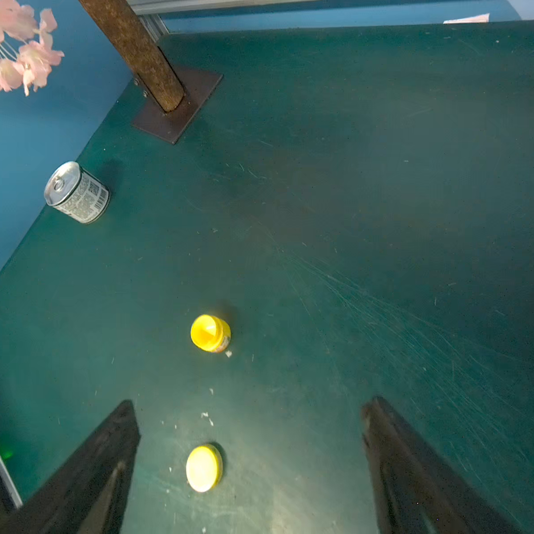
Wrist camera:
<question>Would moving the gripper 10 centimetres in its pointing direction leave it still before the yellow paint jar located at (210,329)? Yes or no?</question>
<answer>yes</answer>
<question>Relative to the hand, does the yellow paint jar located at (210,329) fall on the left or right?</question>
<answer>For the yellow paint jar located at (210,329), it's left.</answer>
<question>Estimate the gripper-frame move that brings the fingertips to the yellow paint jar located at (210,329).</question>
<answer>In the end effector's own frame, reaching the yellow paint jar located at (210,329) takes a move of 3.8 centimetres left, 11.8 centimetres down and 18.0 centimetres forward.</answer>
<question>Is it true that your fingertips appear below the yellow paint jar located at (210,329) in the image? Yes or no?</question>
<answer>Yes.</answer>
